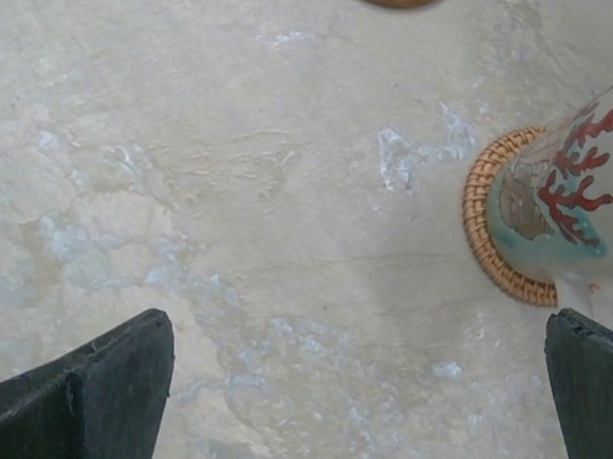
nearer to lens (the spot at (489, 60) / the spot at (97, 187)): spot at (97, 187)
the spot at (163, 456) camera range (centimetres): 28.8
spatial distance the spot at (499, 126) to the spot at (5, 250) (centimetres): 25.4
farther from viewpoint the spot at (5, 250) vs the spot at (499, 126): spot at (499, 126)
sensor-to-spot at (474, 199) distance (centimetres): 33.2
depth at the spot at (193, 277) (centimetres): 30.4
